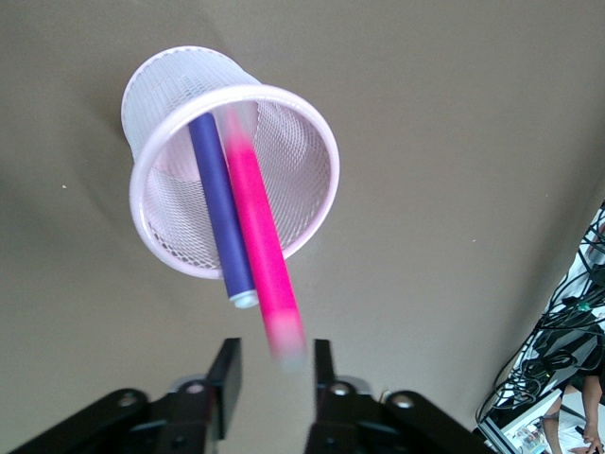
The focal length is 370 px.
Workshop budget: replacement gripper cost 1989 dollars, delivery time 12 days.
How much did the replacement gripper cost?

The replacement gripper cost 1989 dollars.

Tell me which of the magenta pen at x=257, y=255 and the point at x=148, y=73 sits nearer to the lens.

the magenta pen at x=257, y=255

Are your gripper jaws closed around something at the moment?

No, they're open and empty.

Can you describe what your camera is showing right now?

My black gripper jaws are in front of a pale mesh cup lying on a plain grey-brown surface, with a blue-purple stick and a bright pink stick in its opening, and there are tangled cables and part of a person off to the right.

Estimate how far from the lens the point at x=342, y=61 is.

24.9 centimeters

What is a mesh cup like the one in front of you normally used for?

It is normally used for holding pens and other stationery.

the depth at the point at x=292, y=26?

22.0 centimeters

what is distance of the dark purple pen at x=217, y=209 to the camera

16.3 centimeters

